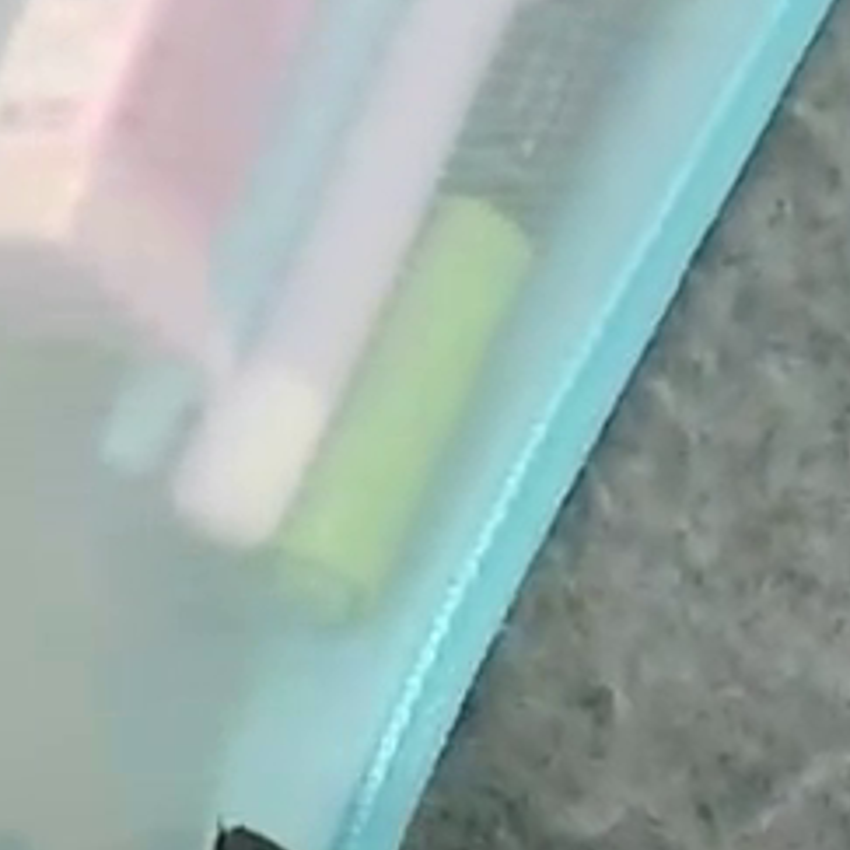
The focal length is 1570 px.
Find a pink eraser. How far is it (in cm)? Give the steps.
Position in the image: (169, 12)
Endpoints: (24, 11), (274, 89)
Span in the image = sqrt((274 - 24)^2 + (89 - 11)^2) = 262 px
True span: about 2.5 cm
Depth = focal length * true span / span in the image = 1570 * 2.5 / 262 = 15.0 cm
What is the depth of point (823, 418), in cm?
17.0
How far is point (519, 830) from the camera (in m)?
0.161
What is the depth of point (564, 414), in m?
0.159
